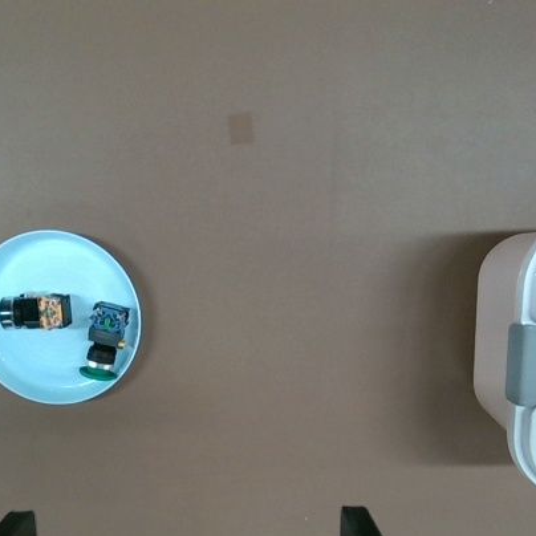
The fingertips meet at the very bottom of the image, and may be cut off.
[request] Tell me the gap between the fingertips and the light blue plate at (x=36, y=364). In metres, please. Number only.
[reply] 0.440
